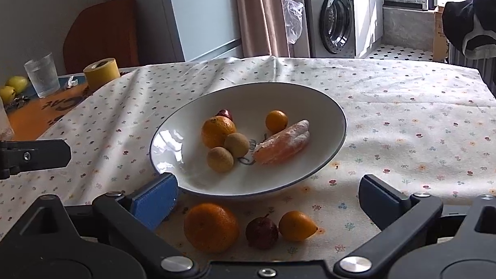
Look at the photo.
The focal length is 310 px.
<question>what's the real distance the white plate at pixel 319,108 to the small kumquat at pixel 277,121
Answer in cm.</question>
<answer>5.1cm</answer>
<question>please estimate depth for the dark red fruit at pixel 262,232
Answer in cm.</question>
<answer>21.5cm</answer>
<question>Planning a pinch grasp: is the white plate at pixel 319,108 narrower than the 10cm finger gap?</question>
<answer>nope</answer>
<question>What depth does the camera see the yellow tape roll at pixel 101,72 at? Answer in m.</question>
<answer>0.578m</answer>
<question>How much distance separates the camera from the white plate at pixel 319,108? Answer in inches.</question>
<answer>13.5in</answer>
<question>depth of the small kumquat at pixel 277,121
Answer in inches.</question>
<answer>13.6in</answer>
